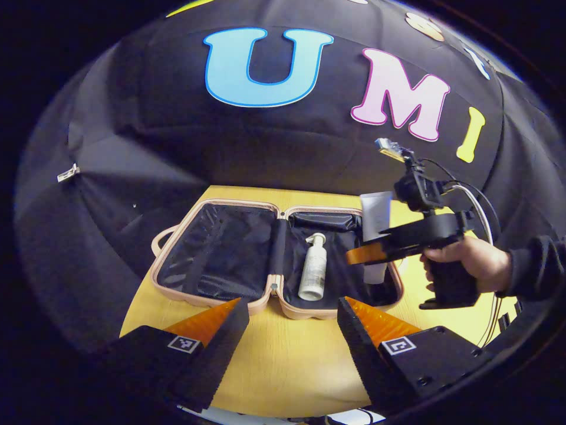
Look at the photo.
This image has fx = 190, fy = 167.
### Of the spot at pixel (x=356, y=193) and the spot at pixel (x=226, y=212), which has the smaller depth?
the spot at pixel (x=226, y=212)

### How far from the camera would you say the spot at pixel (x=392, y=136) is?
~49 centimetres

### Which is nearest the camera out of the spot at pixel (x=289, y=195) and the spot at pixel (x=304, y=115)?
the spot at pixel (x=304, y=115)

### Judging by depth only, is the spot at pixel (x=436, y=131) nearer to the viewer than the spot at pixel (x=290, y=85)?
no

